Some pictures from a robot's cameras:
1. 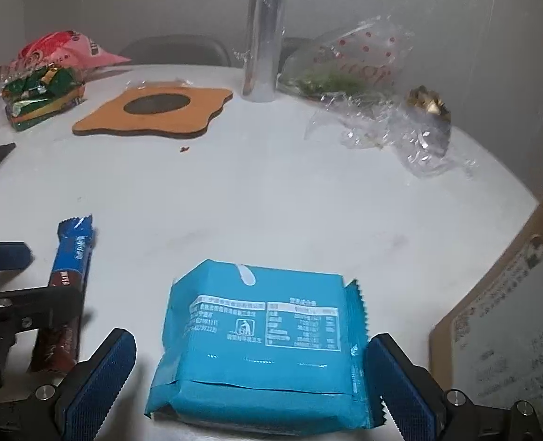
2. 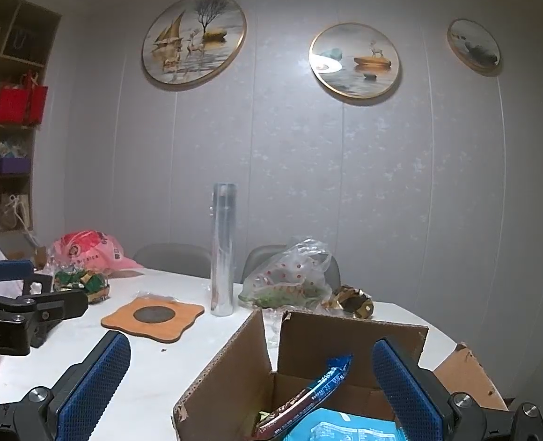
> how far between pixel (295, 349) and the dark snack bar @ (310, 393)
5.2 centimeters
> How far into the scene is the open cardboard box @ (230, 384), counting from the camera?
16.4 centimeters
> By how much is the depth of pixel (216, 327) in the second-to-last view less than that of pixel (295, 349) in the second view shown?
13.8 centimeters
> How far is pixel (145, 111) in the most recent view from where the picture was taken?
133.8 centimeters
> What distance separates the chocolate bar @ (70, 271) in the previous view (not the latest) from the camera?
13.6 centimeters
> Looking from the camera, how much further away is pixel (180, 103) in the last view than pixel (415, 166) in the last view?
19.6 centimeters
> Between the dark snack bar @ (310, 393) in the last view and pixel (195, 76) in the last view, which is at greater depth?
Pixel (195, 76) in the last view
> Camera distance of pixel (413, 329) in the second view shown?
20.7 centimeters
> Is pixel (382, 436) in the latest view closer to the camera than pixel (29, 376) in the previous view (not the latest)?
Nope
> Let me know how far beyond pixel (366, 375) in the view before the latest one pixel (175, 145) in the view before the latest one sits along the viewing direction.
18.6 centimeters
